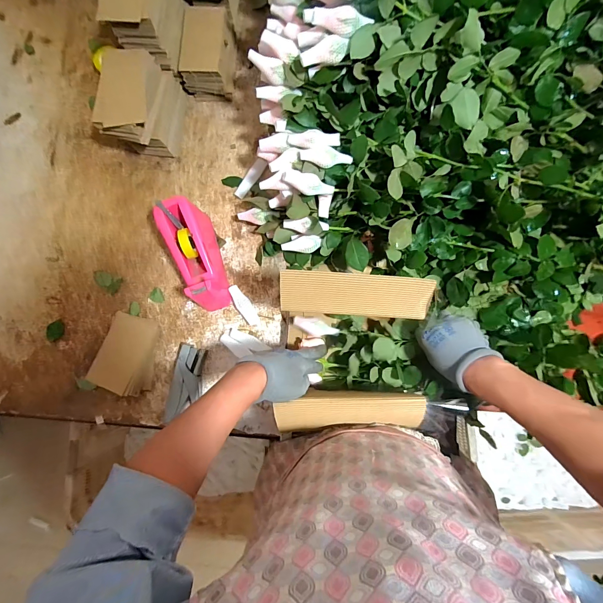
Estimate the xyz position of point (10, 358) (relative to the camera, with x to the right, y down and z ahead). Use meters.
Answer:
(-0.579, 0.114, 0.623)

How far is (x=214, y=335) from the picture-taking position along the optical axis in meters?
0.628

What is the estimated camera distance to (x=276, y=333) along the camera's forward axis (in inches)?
24.61

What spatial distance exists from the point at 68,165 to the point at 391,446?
2.753ft

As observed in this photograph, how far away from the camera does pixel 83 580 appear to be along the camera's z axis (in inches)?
9.13

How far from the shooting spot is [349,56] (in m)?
0.466

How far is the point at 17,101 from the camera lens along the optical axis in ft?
2.337

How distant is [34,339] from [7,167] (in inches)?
15.26

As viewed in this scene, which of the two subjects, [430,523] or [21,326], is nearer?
[430,523]

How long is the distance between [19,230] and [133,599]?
2.450 ft

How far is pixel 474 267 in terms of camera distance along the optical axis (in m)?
0.577

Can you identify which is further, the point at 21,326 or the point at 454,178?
the point at 21,326

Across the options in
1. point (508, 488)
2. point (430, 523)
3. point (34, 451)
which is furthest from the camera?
point (34, 451)

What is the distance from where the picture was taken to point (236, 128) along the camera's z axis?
2.231 feet

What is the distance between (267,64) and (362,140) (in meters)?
0.184

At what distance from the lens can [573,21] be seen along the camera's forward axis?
0.455 m

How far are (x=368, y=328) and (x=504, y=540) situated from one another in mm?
379

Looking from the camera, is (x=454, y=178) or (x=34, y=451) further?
(x=34, y=451)

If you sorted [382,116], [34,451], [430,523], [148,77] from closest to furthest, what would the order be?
[430,523]
[382,116]
[148,77]
[34,451]

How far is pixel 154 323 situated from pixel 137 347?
5.4 cm

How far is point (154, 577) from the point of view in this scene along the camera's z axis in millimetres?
250

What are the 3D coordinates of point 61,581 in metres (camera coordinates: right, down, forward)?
(-0.178, 0.207, 0.231)

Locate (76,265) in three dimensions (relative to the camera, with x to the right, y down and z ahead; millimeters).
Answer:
(-471, -76, 657)
